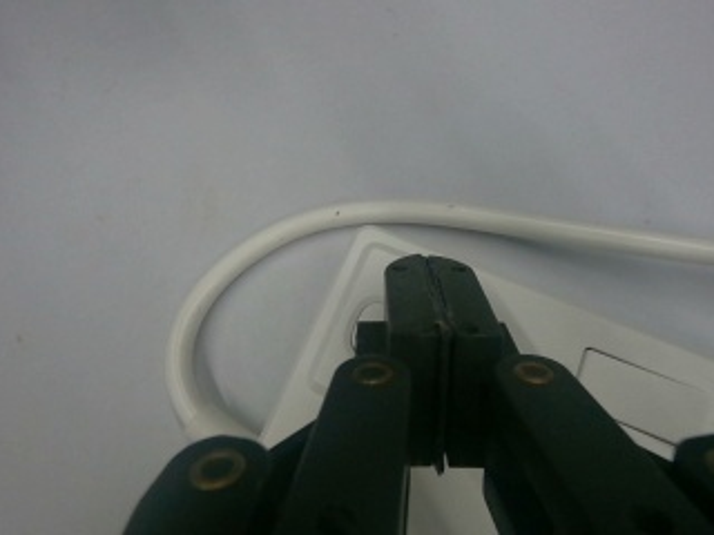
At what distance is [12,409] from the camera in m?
0.141

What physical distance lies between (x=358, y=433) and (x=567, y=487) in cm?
2.4

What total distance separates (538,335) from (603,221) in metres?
0.054

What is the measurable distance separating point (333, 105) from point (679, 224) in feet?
0.379

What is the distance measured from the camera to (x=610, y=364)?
11.0 cm

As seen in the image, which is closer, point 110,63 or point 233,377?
point 233,377

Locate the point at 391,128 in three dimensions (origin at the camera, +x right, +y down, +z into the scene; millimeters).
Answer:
(12, -46, 158)

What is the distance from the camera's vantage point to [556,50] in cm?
16.2

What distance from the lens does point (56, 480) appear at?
0.443 feet

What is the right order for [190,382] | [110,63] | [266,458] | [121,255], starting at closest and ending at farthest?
[266,458] < [190,382] < [121,255] < [110,63]

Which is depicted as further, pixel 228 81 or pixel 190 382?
pixel 228 81

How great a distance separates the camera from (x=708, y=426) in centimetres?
10.5

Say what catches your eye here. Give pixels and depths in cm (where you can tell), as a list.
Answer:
- power strip (625,391): 10.8 cm
- cord (280,239)

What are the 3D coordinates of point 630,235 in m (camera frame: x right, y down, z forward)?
(0.074, -0.009, 0.128)

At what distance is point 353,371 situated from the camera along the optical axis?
0.072m

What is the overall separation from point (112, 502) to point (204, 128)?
114 mm

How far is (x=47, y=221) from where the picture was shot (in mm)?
157

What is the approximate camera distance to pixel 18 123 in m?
0.168
